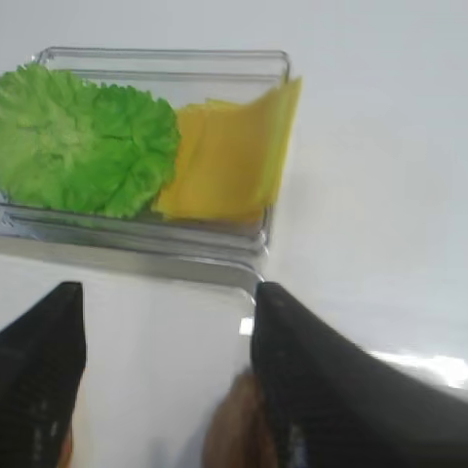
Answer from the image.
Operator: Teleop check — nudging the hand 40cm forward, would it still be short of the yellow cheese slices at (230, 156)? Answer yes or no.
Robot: No.
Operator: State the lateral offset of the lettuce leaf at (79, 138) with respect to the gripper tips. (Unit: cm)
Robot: Left: 6.7cm.
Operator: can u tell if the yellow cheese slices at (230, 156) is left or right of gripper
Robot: Right.
